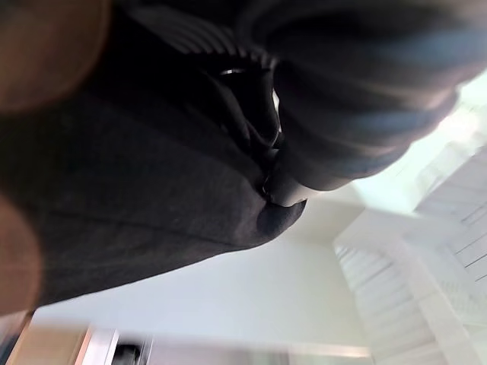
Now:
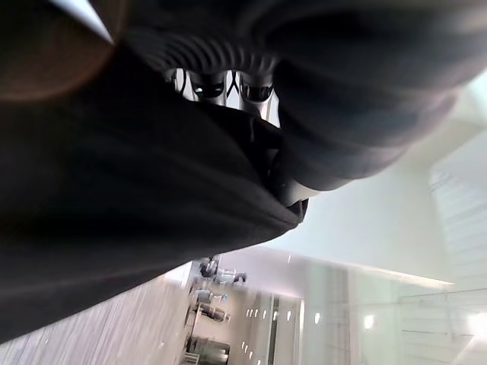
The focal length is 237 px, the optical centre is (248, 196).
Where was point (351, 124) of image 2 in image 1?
on the gripper
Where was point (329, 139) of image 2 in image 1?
on the gripper
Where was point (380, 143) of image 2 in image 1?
on the gripper
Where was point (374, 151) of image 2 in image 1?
on the gripper
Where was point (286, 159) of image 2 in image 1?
on the gripper
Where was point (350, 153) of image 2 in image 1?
on the gripper
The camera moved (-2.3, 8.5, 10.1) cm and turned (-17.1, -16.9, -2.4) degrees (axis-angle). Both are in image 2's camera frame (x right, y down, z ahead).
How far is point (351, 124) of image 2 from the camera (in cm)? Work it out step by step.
Same point in image 1: it moves with the camera, so can't triangulate
Depth by eye ≈ 8.6 cm
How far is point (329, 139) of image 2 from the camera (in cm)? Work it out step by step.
Same point in image 1: it moves with the camera, so can't triangulate
Depth by eye ≈ 9.5 cm
